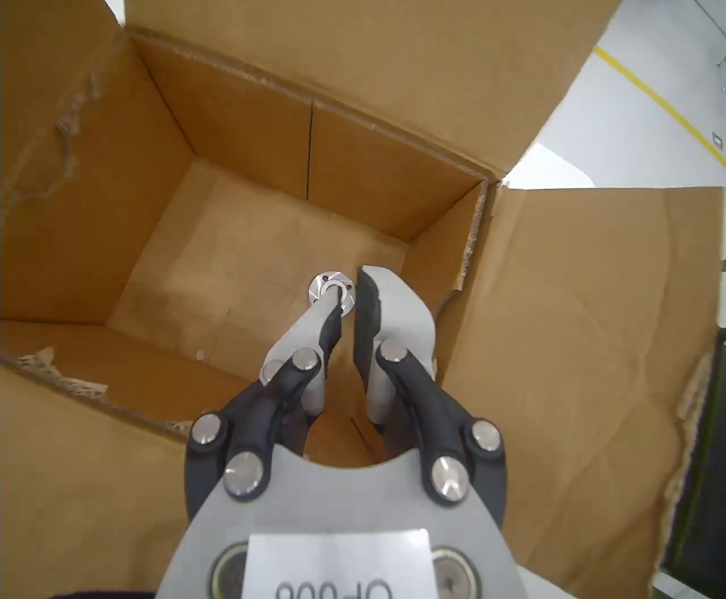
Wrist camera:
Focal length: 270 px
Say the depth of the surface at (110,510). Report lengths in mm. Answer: The camera is 123mm from the surface at (110,510).
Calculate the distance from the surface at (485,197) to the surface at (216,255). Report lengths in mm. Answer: Roughly 284mm.
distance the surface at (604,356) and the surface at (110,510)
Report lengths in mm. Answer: About 269mm.
